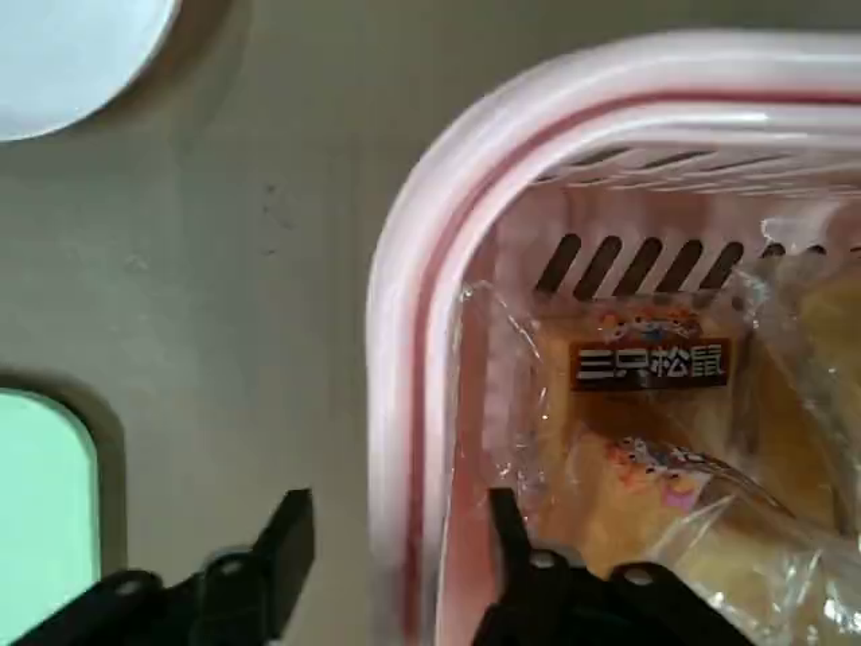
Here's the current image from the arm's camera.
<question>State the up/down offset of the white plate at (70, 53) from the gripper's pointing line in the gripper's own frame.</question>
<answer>Up: 15.9 centimeters</answer>
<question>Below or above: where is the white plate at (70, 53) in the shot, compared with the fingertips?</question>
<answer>Above</answer>
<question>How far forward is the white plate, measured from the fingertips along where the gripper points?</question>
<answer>Roughly 7.5 centimeters</answer>
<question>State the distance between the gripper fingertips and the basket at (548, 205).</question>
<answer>Roughly 14.2 centimeters</answer>
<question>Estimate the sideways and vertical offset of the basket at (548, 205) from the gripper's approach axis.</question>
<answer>Right: 5.9 centimeters, up: 9.8 centimeters</answer>
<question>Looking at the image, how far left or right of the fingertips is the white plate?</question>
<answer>Left: 14.0 centimeters</answer>
